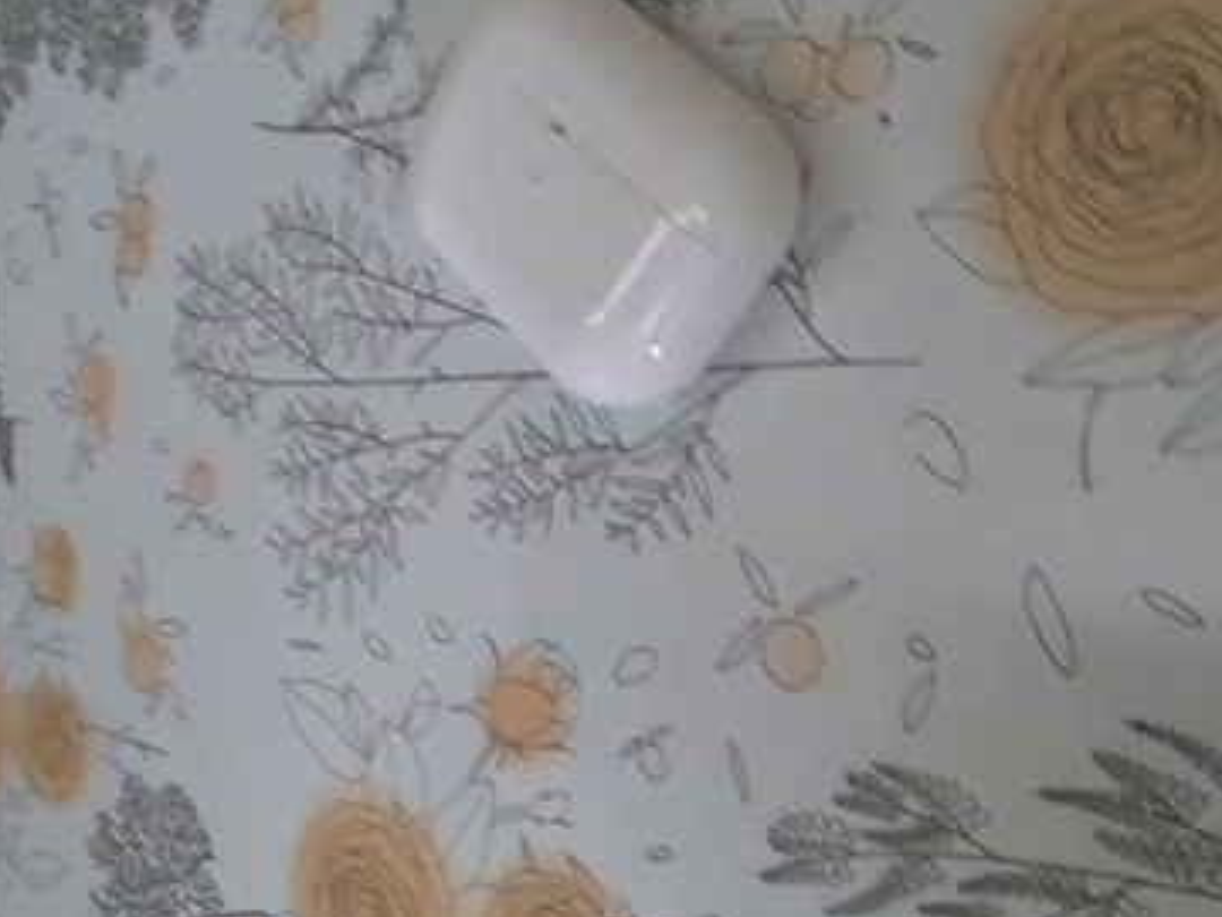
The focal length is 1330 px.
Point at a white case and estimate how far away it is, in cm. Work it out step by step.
Position in the image: (609, 185)
Edges: (494, 318), (695, 57)
Size in pixels = √((695 - 494)² + (318 - 57)²) = 329 px
Real size ≈ 4.4 cm
Depth = focal length × real size / size in pixels = 1330 × 4.4 / 329 = 17.8 cm
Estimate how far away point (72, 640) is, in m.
0.294
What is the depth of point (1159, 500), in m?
0.148
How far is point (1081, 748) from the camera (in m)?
0.154
